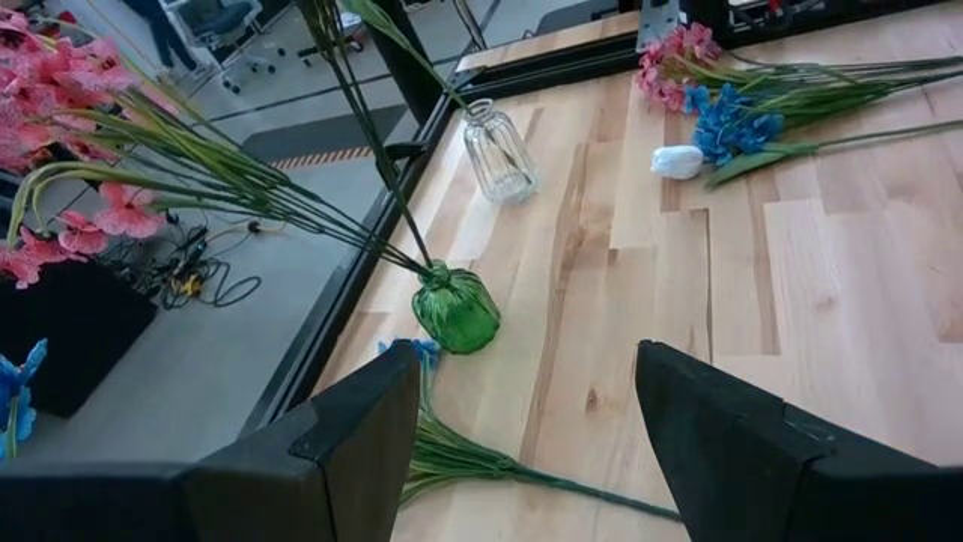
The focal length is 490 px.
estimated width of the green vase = 0.083 metres.
